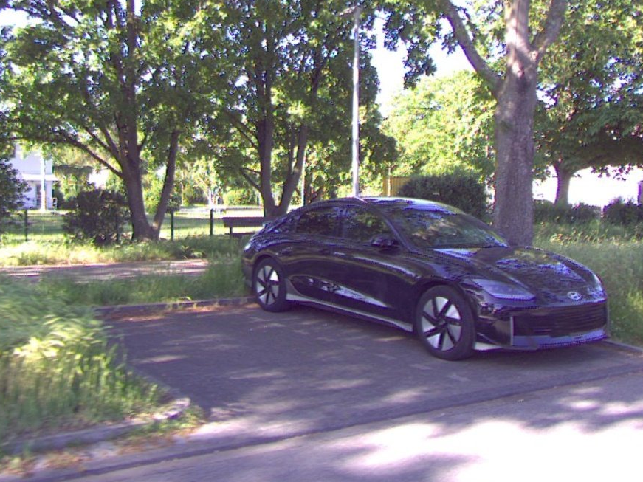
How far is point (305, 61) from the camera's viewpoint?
18816mm

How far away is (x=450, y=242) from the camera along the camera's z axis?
26.0ft

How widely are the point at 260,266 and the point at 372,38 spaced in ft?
26.9

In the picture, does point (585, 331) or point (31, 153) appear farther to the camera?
point (31, 153)

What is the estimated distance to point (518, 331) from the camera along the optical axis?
7.02 metres

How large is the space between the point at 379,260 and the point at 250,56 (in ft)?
31.9

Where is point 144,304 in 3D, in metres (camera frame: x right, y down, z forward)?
(-2.27, 0.78, 9.12)

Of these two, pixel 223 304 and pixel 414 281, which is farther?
pixel 223 304

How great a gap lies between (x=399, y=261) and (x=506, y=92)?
179 inches

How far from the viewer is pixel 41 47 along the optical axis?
45.1 ft

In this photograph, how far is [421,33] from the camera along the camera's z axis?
655 inches

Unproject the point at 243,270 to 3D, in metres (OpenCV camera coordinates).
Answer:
(-1.12, 0.40, 10.23)

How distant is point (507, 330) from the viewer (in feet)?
23.0

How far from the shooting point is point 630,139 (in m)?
28.8

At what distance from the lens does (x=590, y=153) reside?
3051 cm

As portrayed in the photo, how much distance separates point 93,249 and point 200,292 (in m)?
5.37

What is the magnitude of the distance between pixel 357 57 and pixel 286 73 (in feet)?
5.17

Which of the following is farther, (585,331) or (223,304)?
(223,304)

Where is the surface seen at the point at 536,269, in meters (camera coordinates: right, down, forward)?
(2.01, 0.25, 7.40)

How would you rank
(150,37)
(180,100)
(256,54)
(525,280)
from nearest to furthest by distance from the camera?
(525,280), (150,37), (180,100), (256,54)

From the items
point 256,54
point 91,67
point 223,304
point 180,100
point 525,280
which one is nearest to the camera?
point 525,280

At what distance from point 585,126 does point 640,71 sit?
2.46m

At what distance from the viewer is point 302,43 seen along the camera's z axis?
52.8 ft
